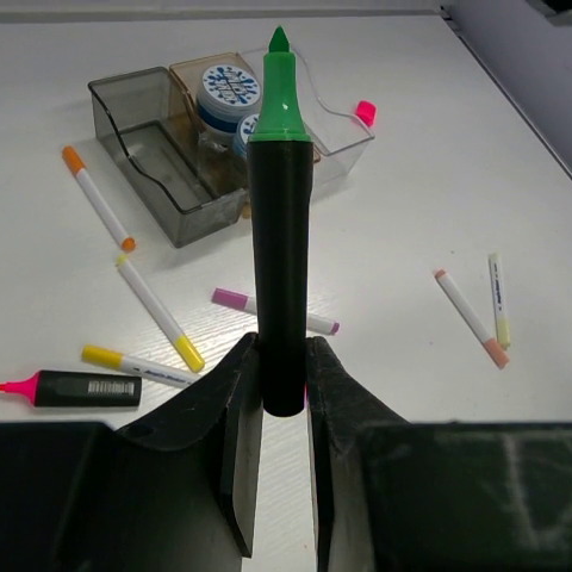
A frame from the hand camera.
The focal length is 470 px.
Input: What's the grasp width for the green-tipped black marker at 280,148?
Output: 1.3 cm
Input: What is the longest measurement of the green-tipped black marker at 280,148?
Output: 10.2 cm
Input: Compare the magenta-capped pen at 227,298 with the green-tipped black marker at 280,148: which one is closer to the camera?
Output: the green-tipped black marker
